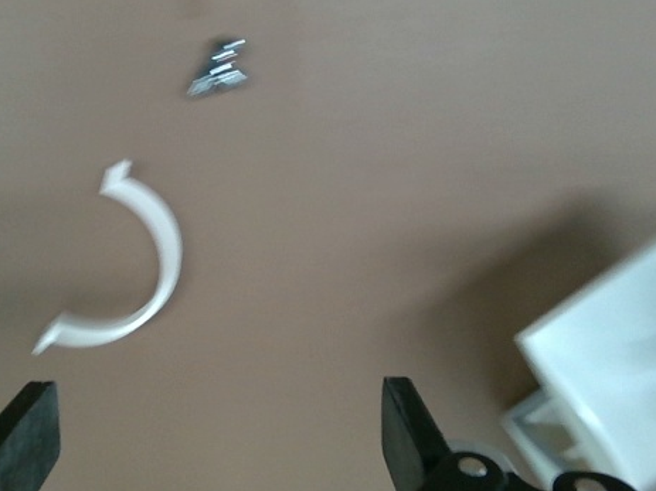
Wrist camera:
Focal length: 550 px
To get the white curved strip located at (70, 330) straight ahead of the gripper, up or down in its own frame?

down

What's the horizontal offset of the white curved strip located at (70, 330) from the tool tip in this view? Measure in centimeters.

17.6cm left

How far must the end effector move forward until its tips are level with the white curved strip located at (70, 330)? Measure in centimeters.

~36.6cm

